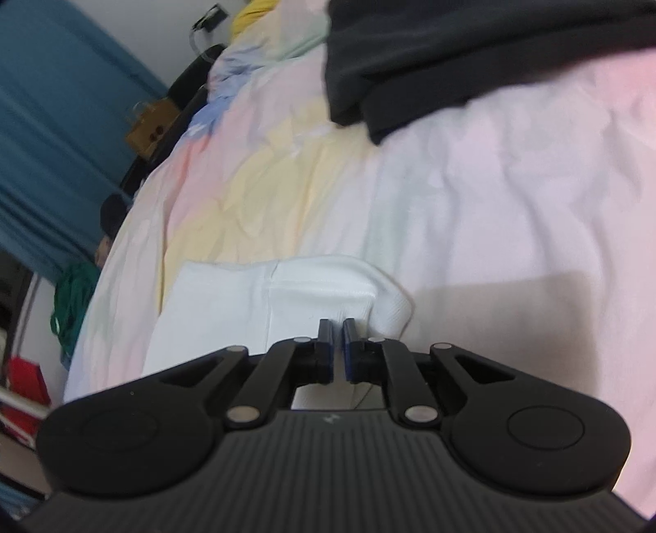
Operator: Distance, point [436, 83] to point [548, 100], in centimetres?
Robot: ~9.0 centimetres
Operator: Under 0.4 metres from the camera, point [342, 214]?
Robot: yes
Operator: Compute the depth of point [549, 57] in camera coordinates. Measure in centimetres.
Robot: ~14.7 centimetres
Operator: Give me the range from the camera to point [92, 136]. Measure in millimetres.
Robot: ~1206 millimetres
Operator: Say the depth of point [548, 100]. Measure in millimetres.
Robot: ~159 millimetres
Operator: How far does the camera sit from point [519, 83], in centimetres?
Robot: ~17.4 centimetres
